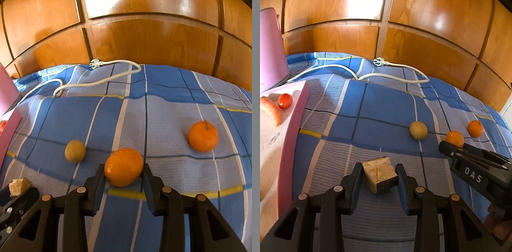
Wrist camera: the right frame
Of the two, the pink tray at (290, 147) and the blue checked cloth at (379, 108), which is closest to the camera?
The pink tray.
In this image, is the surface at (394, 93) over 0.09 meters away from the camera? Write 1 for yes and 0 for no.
1
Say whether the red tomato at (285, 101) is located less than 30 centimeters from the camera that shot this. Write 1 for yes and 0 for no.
1
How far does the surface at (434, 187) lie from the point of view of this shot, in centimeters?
12.2 centimeters.
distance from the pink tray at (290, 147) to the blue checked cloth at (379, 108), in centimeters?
14.5 centimeters.
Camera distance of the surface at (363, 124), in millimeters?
170 millimeters.
